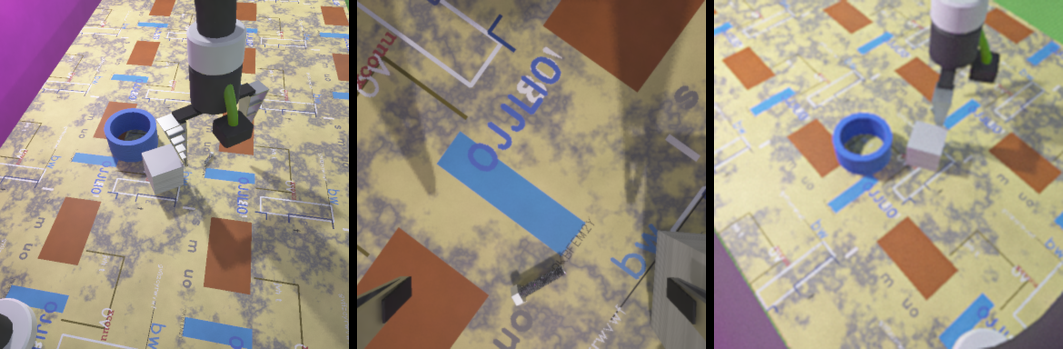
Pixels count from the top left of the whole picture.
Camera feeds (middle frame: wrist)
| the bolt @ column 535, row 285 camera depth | 11.8 cm |
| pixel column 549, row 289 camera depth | 12.4 cm |
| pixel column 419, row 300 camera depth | 12.9 cm |
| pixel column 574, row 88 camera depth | 12.3 cm |
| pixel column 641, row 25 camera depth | 12.0 cm |
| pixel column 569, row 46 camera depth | 12.3 cm |
